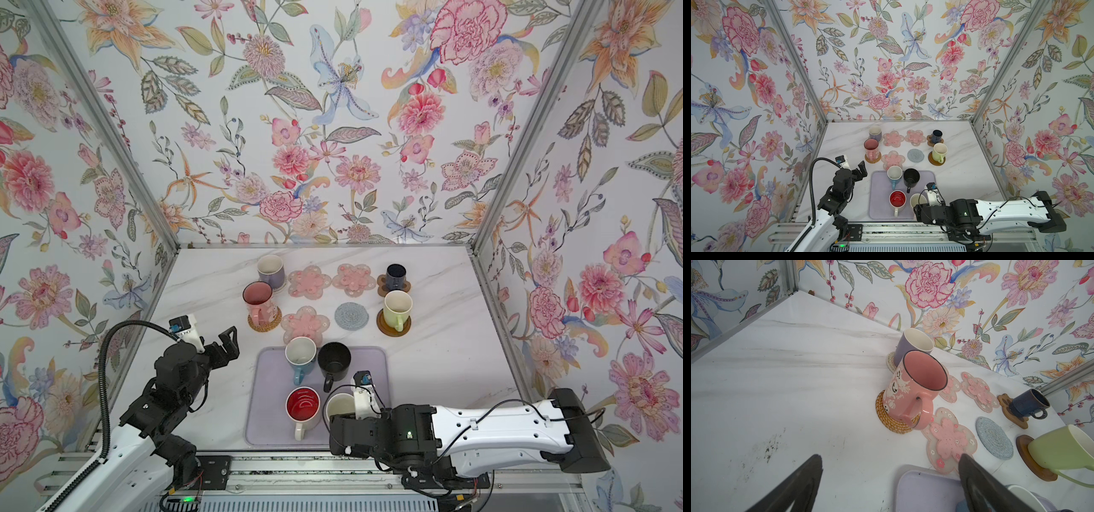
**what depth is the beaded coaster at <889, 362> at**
16.0 inches.

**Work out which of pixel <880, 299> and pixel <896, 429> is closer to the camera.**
Pixel <896, 429>.

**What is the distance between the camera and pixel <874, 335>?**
18.4 inches.

